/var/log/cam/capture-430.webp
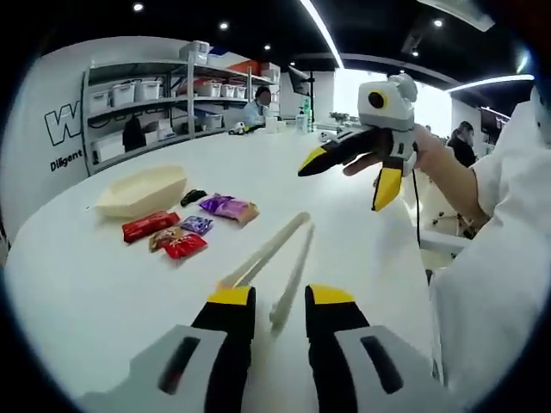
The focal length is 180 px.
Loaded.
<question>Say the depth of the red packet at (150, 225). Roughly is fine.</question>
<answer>0.19 m</answer>
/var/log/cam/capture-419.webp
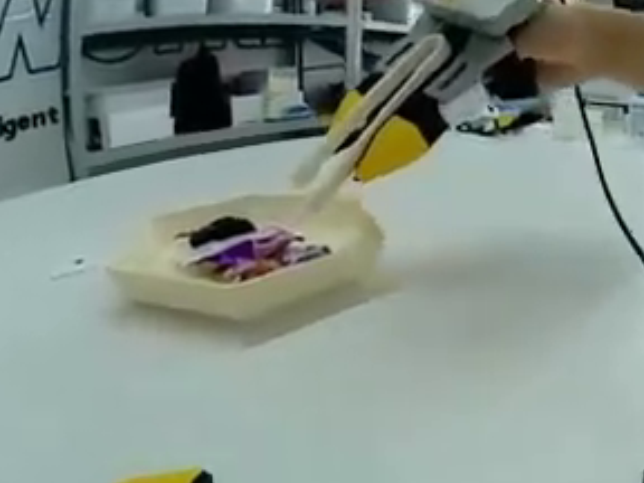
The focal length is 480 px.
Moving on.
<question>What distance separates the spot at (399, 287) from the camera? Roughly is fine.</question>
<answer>0.32 m</answer>
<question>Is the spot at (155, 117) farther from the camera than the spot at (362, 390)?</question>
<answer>yep</answer>
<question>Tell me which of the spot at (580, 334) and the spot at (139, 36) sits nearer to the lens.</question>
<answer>the spot at (580, 334)</answer>
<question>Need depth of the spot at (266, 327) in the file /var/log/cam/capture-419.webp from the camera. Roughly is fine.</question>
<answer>0.28 m</answer>
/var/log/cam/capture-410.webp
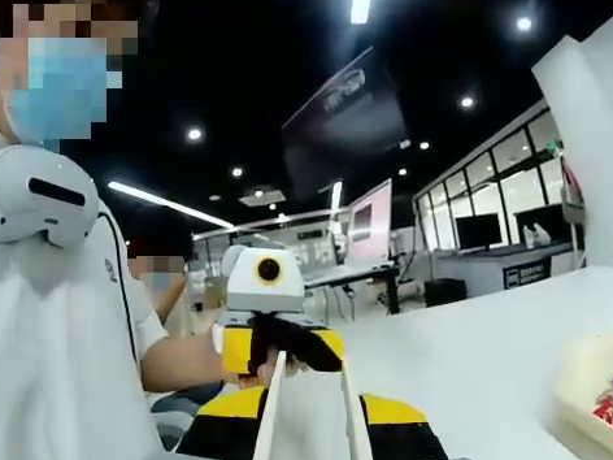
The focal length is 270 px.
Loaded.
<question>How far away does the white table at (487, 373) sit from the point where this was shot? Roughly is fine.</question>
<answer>0.25 m</answer>
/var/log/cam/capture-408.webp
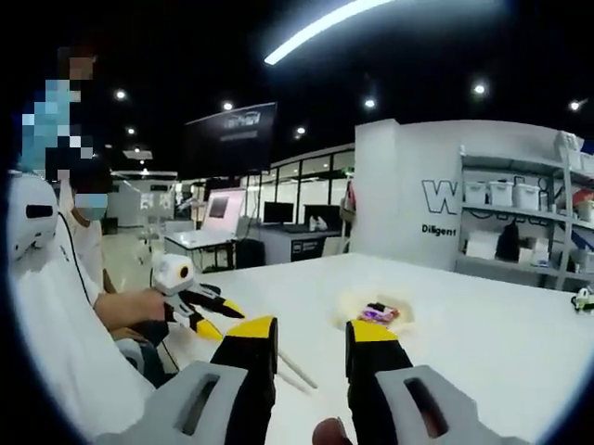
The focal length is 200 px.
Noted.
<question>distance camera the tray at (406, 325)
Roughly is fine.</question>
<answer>0.37 m</answer>
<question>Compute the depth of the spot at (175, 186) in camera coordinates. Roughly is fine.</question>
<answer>4.13 m</answer>
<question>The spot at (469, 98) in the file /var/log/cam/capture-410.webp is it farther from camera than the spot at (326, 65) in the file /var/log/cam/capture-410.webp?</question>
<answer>yep</answer>
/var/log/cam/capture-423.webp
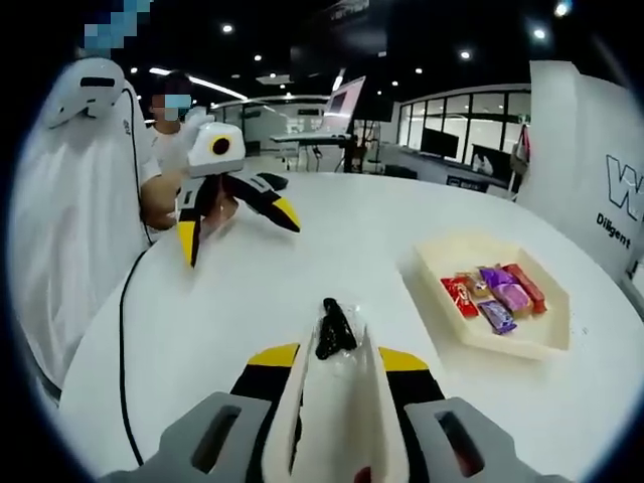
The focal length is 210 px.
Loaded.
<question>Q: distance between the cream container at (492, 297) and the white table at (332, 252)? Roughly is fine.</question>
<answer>0.19 m</answer>
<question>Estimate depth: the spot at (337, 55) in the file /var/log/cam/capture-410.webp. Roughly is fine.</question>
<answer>2.33 m</answer>
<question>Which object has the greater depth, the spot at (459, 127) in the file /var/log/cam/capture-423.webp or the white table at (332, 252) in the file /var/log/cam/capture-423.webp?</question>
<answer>the spot at (459, 127) in the file /var/log/cam/capture-423.webp</answer>
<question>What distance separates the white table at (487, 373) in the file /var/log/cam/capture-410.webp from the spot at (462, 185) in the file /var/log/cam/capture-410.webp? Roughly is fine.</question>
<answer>5.68 m</answer>
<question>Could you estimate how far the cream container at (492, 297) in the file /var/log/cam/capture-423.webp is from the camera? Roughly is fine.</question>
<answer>0.18 m</answer>
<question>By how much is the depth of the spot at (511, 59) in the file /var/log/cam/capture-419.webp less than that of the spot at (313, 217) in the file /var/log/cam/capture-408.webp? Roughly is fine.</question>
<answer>2.69 m</answer>
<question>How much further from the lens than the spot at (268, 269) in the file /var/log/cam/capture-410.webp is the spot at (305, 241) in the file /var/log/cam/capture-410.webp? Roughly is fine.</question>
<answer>5.13 m</answer>
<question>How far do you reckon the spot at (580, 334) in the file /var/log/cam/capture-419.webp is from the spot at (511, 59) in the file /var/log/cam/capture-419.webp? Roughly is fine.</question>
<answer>0.18 m</answer>
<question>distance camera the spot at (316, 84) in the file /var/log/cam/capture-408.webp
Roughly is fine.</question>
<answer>2.29 m</answer>
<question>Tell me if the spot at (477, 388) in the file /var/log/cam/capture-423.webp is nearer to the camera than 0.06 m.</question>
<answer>nope</answer>
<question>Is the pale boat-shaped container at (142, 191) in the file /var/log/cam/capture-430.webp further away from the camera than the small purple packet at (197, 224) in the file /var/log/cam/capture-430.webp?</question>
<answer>yep</answer>
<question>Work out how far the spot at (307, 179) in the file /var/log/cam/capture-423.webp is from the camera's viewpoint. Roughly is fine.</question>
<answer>0.59 m</answer>
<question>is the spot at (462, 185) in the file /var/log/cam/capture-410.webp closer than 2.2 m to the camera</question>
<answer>nope</answer>
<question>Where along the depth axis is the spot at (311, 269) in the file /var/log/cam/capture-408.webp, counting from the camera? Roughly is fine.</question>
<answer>0.93 m</answer>
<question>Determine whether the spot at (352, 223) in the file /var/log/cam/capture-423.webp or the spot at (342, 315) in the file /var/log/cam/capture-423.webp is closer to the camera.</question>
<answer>the spot at (342, 315) in the file /var/log/cam/capture-423.webp</answer>
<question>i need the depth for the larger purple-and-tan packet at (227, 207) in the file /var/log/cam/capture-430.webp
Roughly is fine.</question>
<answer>0.23 m</answer>
